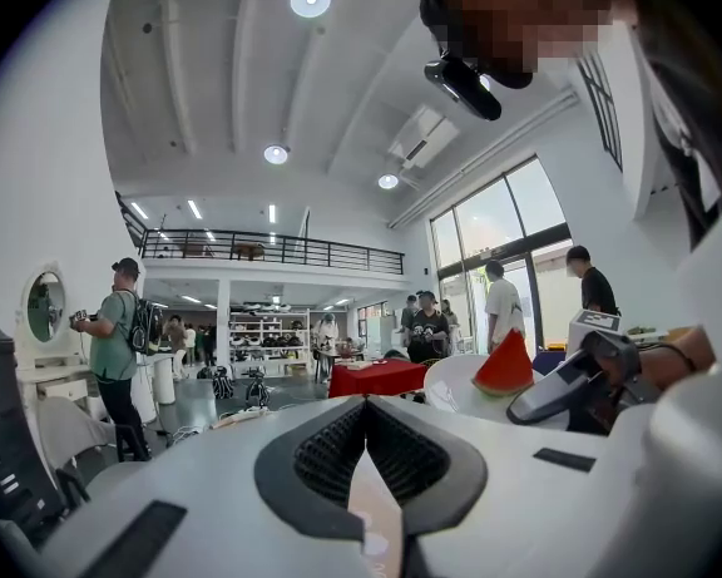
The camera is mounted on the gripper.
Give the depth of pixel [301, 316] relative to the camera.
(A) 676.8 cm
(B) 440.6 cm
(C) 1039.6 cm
(B)
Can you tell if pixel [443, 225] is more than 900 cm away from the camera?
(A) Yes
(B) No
(B)
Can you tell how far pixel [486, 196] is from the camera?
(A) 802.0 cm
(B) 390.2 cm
(B)
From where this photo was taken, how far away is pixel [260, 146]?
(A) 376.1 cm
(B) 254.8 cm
(A)
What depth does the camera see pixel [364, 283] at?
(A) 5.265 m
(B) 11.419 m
(A)
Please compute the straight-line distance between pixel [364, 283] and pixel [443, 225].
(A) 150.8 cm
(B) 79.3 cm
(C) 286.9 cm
(C)
